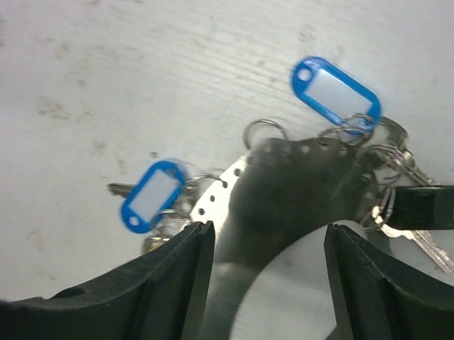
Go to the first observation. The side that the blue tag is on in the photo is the left.
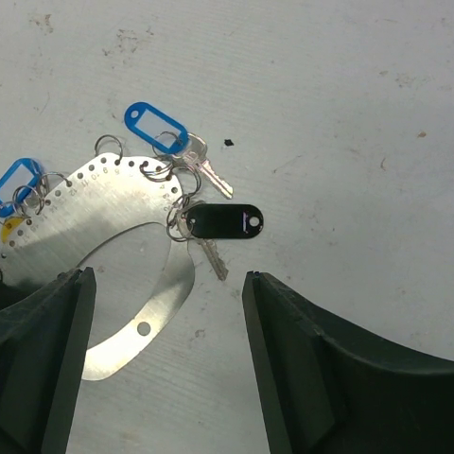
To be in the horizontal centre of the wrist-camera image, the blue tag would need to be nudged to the right.
